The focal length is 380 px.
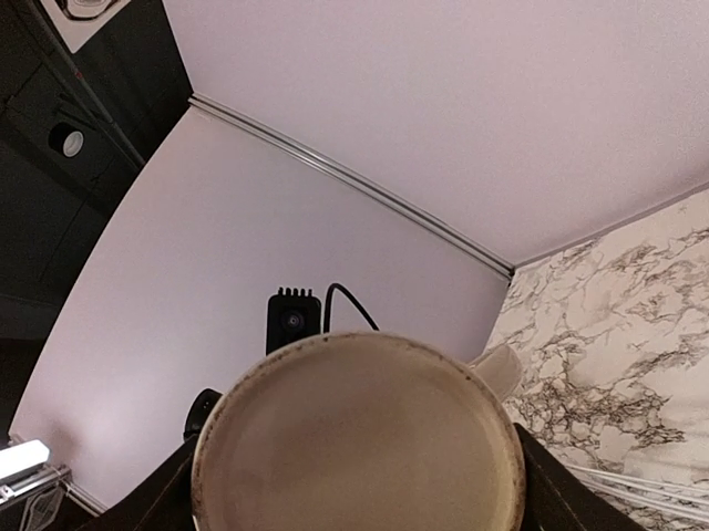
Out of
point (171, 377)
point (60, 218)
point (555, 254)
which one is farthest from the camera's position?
point (60, 218)

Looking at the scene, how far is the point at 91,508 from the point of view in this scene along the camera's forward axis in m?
0.638

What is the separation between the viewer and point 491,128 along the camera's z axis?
54.2cm

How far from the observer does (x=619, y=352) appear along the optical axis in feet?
1.300

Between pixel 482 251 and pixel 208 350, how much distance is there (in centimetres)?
68.6

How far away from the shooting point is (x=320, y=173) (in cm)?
91.8

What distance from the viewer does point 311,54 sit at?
587 mm

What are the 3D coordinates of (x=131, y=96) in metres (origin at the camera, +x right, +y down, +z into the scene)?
(-1.581, -1.225, 2.328)

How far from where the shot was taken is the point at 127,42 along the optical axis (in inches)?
78.04

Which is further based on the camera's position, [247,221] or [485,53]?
[247,221]

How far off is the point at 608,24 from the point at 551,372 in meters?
0.489

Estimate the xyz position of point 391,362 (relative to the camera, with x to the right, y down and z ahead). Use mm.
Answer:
(11, 24, 90)

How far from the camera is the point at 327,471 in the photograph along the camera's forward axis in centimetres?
8.9

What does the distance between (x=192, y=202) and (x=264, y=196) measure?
0.176 meters

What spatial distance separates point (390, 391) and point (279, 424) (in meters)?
0.029

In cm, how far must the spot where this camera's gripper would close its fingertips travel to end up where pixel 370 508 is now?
1.6

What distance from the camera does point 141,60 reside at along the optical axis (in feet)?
7.179

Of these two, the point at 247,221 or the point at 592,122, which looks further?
the point at 247,221

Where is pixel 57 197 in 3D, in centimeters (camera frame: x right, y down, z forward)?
(-216.6, -49.2, 227.1)

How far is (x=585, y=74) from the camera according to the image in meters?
0.360

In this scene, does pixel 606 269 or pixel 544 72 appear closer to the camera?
pixel 544 72

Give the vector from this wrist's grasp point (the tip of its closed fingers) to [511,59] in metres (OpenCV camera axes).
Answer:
(0.208, -0.310, 0.312)

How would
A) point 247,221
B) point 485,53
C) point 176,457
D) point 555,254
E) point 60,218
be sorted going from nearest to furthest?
1. point 176,457
2. point 485,53
3. point 555,254
4. point 247,221
5. point 60,218

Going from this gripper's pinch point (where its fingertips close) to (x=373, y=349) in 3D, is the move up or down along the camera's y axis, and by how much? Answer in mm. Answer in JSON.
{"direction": "up", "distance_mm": 31}

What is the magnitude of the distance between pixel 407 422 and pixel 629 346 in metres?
0.455

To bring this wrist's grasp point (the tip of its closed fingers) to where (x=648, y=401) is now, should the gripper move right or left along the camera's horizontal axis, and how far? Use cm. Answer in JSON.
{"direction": "right", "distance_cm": 33.2}

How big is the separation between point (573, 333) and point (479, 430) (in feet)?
1.776
